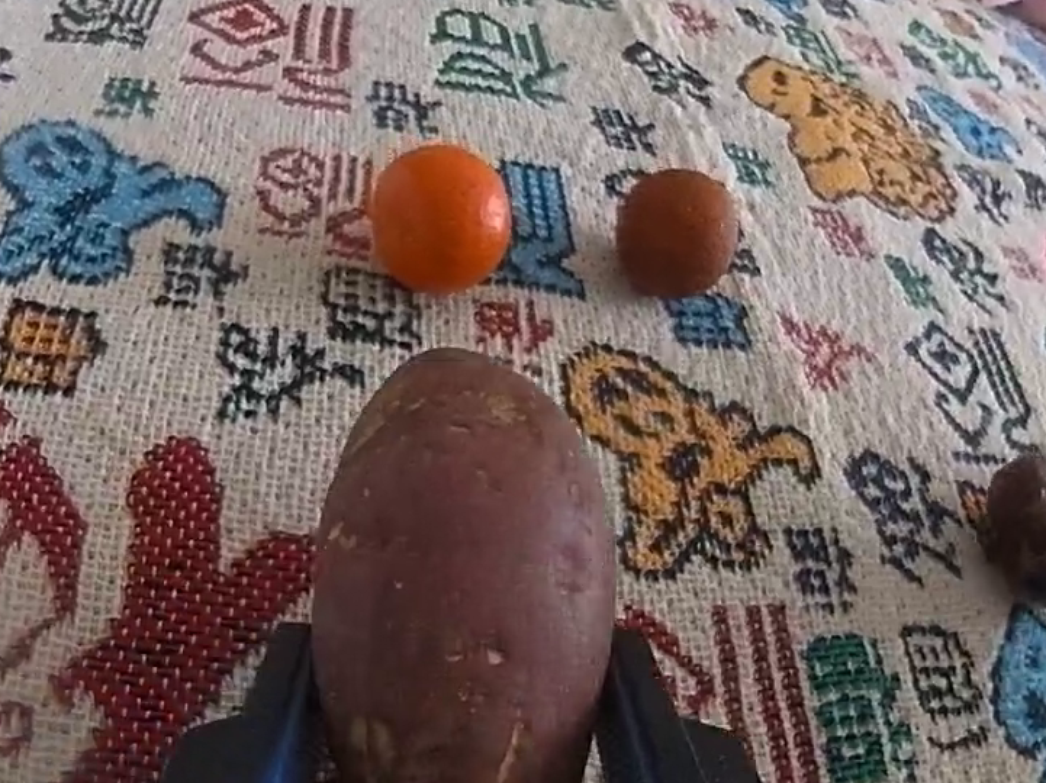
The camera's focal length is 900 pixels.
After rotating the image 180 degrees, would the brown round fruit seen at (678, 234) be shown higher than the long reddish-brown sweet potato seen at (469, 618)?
no
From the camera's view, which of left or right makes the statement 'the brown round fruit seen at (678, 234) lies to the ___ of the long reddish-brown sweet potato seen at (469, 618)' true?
right
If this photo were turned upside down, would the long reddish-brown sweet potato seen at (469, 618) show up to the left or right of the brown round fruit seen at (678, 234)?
right
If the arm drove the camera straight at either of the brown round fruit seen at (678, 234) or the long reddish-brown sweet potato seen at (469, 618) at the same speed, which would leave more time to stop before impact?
the brown round fruit
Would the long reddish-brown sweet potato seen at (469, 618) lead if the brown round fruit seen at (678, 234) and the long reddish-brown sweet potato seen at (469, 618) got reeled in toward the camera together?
yes
